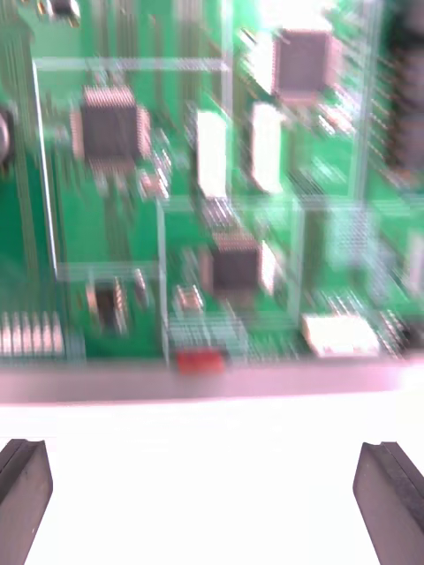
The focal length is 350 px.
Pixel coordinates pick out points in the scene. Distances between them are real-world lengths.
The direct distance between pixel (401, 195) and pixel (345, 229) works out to 1.2 centimetres.
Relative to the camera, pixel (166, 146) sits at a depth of 6.3 centimetres.
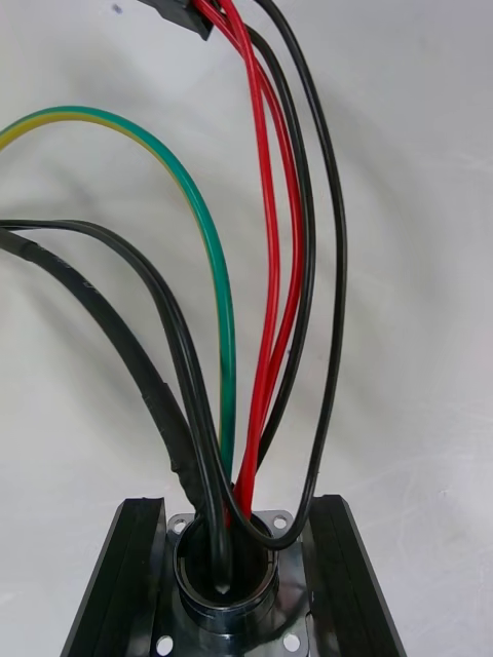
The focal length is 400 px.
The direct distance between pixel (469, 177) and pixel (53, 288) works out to 13.8 centimetres.
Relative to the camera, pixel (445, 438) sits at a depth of 12.8 centimetres.
